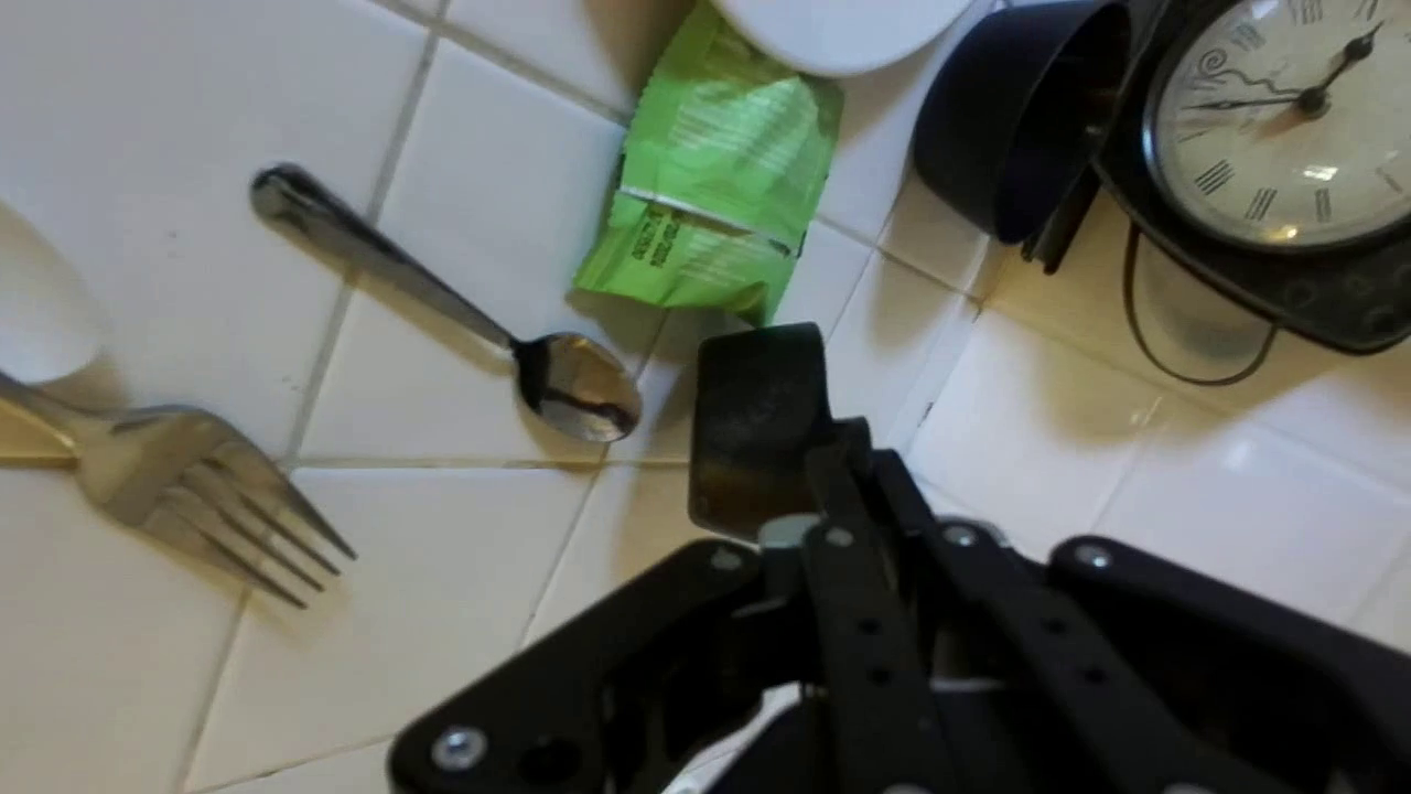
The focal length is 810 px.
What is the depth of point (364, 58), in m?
0.174
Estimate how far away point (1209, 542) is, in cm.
40.8
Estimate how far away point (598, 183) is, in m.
0.234
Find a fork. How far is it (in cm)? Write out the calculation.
Pixel: (179, 478)
Endpoints: (146, 531), (203, 411)
Size in the image = √((203 − 146)² + (531 − 411)²) = 133 px
True size ≈ 3.2 cm
Depth = focal length × true size ÷ size in the image = 810 × 3.2 ÷ 133 = 19.5 cm
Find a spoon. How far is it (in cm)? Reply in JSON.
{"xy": [580, 395], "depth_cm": 25.1}
